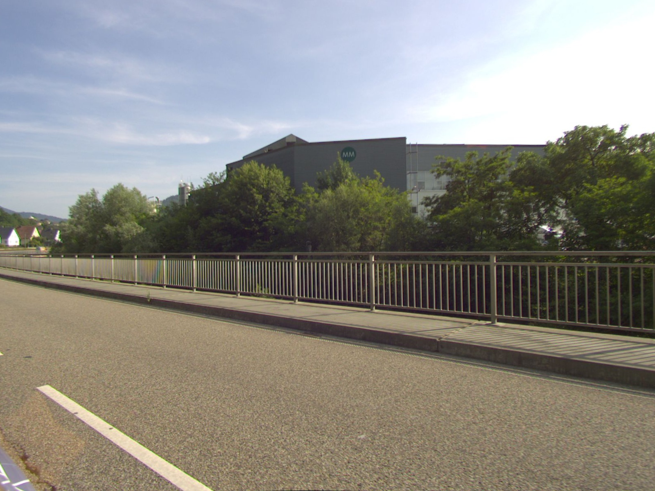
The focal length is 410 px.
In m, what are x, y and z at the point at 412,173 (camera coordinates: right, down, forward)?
(11.82, -9.71, 57.20)

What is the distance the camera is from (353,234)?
1429 inches

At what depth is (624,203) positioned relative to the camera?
93.4 feet

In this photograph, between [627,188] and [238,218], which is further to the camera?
[238,218]

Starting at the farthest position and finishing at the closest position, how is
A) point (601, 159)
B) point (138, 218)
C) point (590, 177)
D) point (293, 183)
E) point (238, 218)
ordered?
1. point (138, 218)
2. point (293, 183)
3. point (238, 218)
4. point (601, 159)
5. point (590, 177)

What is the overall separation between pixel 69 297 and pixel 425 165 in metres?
50.3

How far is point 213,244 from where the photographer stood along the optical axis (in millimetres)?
48264

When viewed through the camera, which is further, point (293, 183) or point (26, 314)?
point (293, 183)

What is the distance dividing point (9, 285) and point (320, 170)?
3945 centimetres

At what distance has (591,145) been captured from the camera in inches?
1236

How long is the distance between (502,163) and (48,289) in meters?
30.0

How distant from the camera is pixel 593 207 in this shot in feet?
86.8

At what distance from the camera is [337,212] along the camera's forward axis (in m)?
38.8

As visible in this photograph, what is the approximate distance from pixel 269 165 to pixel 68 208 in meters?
43.5

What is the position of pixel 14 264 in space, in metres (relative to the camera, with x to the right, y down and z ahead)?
(-23.24, 1.33, 29.46)

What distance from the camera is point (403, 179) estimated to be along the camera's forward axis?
174 ft

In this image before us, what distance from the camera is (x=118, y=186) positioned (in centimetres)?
6974

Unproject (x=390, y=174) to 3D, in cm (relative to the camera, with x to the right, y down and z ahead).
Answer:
(816, -895, 5323)

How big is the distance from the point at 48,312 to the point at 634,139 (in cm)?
3597

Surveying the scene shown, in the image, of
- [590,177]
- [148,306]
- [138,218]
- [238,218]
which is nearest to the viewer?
[148,306]

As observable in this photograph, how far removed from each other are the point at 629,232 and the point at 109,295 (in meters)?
31.6

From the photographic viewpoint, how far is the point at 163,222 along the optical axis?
2576 inches

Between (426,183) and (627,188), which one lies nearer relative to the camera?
(627,188)
